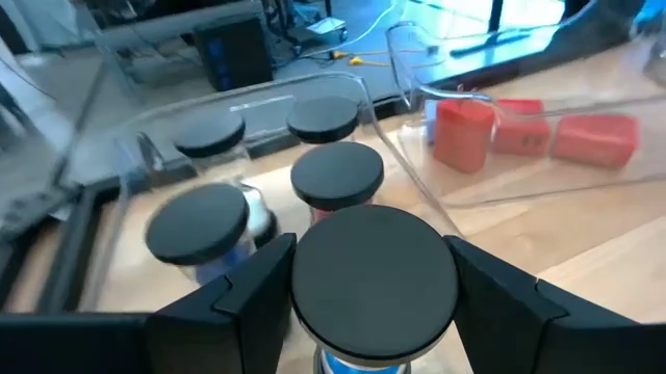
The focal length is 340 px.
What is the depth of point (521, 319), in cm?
6.5
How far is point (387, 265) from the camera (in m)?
0.090
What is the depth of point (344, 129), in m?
0.202
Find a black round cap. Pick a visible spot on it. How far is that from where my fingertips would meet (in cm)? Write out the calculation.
Where the fingertips would meet: at (367, 249), depth ≈ 11.0 cm
Black round cap: at (373, 272), depth ≈ 8.9 cm
Forward = object depth - fingertip depth = 8.9 - 11.0 = -2.1 cm
Right of the fingertips ≈ 0.0 cm
Down from the fingertips ≈ 0.3 cm
Straight-line distance = √(forward² + right² + down²) = √((-2.1)² + 0.0² + 0.3²) = 2.1 cm
